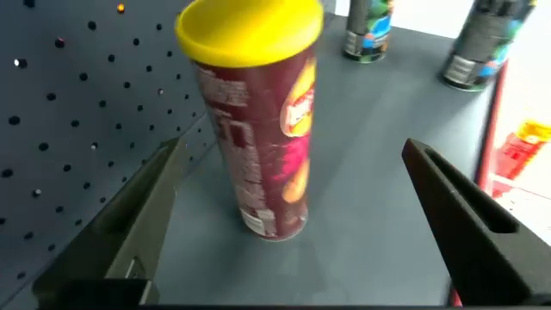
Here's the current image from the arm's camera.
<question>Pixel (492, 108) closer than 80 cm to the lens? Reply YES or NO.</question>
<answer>YES</answer>
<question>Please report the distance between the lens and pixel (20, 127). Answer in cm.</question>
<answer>18.5 cm</answer>
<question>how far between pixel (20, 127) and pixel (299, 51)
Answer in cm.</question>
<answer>19.2 cm</answer>
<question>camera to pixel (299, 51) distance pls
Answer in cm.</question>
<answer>12.4 cm</answer>
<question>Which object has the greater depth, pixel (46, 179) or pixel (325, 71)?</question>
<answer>Pixel (325, 71)</answer>
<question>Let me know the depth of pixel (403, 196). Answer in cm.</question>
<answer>28.9 cm</answer>
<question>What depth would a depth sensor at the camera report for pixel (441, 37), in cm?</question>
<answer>47.4 cm</answer>
